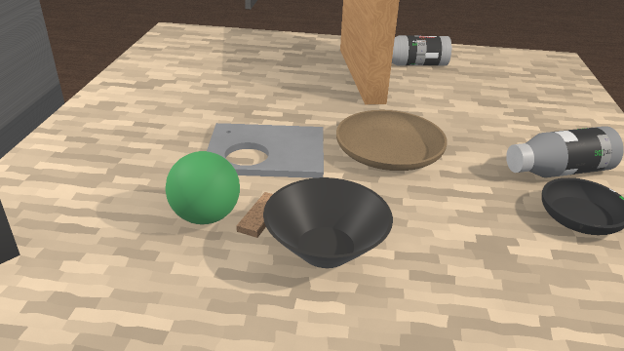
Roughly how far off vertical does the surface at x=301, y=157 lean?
around 90 degrees
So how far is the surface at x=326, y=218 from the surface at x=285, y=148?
around 13.6 centimetres
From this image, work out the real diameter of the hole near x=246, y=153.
around 4.8 centimetres
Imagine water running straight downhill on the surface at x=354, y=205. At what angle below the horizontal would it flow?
around 52 degrees
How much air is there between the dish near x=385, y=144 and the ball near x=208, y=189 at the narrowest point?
around 13.8 centimetres
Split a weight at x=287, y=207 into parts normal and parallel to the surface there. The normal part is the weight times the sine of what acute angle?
around 37 degrees
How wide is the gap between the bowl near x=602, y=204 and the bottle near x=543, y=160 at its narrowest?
around 1.4 centimetres
